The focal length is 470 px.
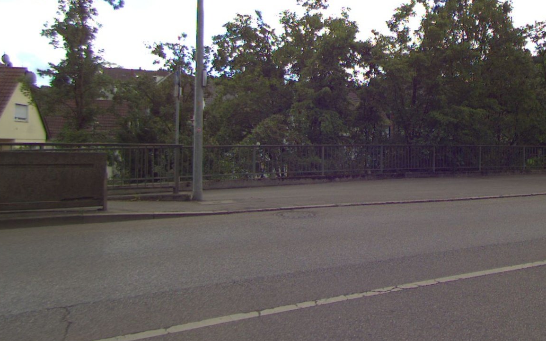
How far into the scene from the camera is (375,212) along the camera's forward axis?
8407 mm

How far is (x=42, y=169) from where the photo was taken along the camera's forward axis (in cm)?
796

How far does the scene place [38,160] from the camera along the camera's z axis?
7.90 meters

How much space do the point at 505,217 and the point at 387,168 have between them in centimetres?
1059

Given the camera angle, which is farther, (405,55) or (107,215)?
(405,55)

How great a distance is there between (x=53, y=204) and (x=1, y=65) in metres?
34.0

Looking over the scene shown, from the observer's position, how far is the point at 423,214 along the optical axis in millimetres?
8118

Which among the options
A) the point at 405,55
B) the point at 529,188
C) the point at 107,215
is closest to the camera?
the point at 107,215

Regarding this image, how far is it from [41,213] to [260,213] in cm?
329

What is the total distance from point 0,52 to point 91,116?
25.5 meters

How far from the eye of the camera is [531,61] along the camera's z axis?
907 inches

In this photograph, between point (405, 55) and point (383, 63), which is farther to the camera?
point (405, 55)

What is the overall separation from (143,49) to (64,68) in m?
2.44

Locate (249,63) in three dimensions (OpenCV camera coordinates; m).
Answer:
(-1.06, -4.94, 22.49)

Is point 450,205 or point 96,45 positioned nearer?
point 450,205

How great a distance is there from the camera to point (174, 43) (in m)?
17.1

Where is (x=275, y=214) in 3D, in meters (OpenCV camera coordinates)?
(0.08, 0.72, 8.32)

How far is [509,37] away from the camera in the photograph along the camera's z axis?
18.4m

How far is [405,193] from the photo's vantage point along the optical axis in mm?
10564

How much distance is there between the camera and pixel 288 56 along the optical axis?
20.7 m

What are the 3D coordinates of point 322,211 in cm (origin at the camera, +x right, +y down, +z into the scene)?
(92, 71, 838)

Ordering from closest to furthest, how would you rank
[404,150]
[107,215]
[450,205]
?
[107,215] → [450,205] → [404,150]

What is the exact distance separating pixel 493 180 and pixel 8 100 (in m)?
33.9
